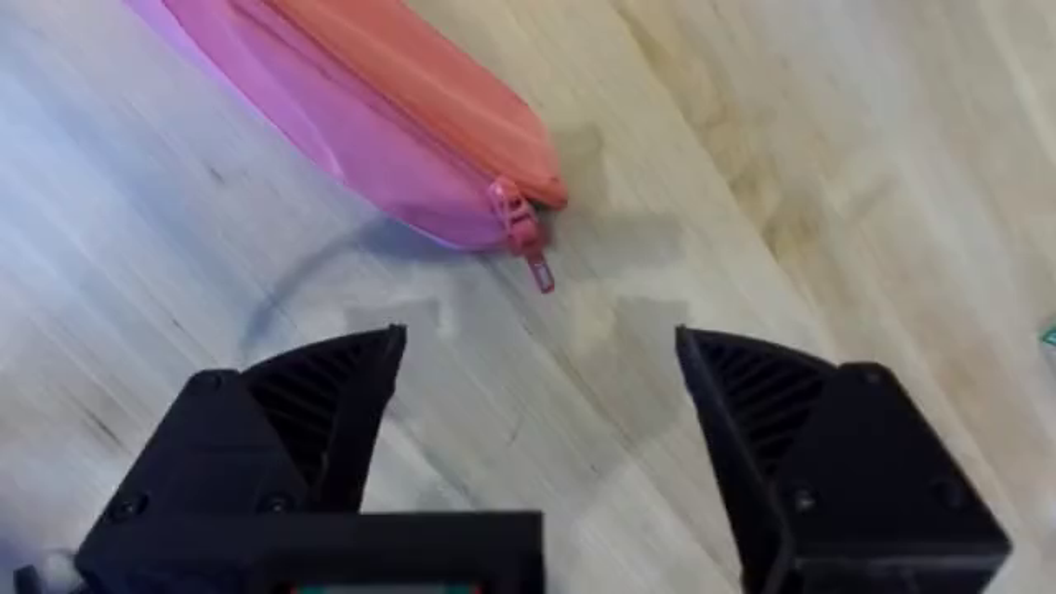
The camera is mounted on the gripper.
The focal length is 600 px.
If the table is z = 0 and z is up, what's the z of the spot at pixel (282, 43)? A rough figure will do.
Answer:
Approx. 9 cm
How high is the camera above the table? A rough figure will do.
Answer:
Approx. 32 cm
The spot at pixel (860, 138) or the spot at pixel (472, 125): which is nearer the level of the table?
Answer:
The spot at pixel (860, 138)
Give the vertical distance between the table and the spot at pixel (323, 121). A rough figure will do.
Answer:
Approx. 8 cm
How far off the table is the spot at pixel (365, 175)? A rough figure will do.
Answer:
Approx. 7 cm
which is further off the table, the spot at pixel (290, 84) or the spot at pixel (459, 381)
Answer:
The spot at pixel (290, 84)
